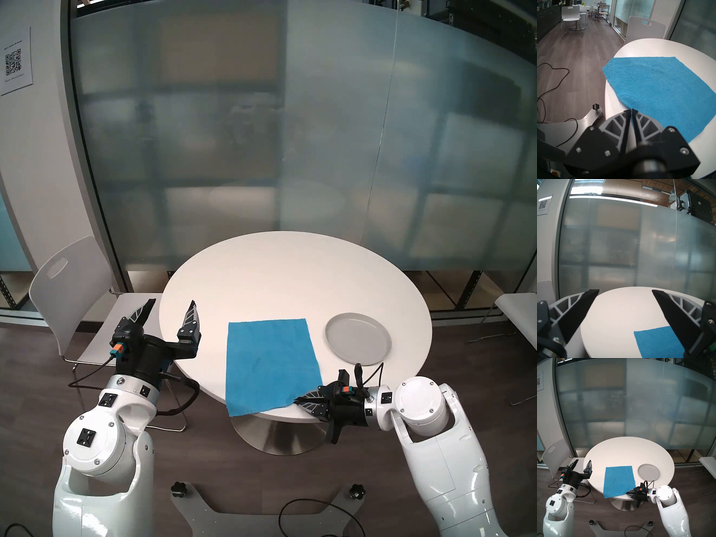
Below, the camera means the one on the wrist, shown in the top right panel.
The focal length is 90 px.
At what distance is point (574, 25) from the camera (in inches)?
112.60

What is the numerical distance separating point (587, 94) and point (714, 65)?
1.194m

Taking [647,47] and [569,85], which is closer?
[647,47]

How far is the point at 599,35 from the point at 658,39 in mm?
2589

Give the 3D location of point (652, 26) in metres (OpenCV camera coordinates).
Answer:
(0.276, -0.678, 0.844)

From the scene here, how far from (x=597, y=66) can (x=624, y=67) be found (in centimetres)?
137.5

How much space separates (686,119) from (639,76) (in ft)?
0.406

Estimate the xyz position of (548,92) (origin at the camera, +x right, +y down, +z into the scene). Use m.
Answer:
(-0.945, 0.042, 0.949)

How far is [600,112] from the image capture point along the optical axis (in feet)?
2.692

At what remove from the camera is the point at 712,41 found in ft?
2.025

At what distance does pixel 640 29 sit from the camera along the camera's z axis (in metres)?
0.837

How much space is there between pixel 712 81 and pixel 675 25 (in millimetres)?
1069

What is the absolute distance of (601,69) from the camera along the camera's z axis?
4.641 feet

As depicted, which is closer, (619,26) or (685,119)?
(685,119)

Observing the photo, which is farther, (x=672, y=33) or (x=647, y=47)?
(x=672, y=33)

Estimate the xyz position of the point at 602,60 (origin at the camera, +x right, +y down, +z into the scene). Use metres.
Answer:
(-0.446, -0.533, 1.597)

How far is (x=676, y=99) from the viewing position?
163 millimetres

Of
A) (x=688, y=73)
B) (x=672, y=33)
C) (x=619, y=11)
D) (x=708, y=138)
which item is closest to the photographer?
(x=708, y=138)

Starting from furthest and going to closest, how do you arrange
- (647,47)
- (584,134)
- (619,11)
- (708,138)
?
(619,11) > (647,47) > (708,138) > (584,134)

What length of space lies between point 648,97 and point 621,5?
3644 mm

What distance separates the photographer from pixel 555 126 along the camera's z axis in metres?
0.657

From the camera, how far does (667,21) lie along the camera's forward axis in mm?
966

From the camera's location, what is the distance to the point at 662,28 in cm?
88.2
